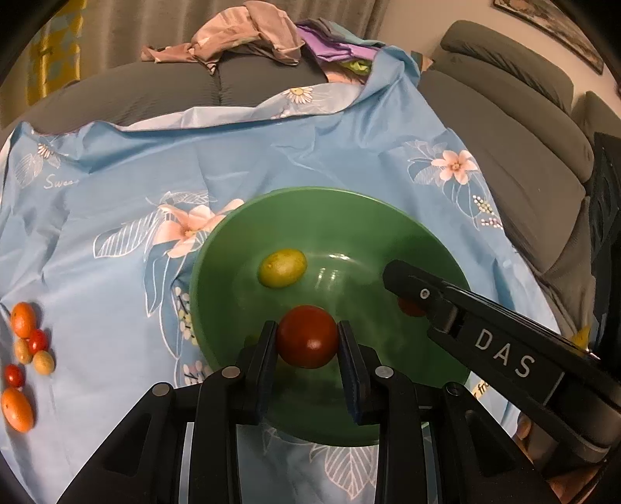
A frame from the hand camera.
### Does the red tomato located at (x=306, y=342) stretch wider than 7 cm? Answer yes or no.
No

### How far is the green bowl located at (x=217, y=248) from where the picture was taken? A rough figure will do.
About 16 cm

### Now determine: the cloth located at (x=116, y=186) or the red tomato located at (x=306, y=342), which is farther from the camera?
The cloth

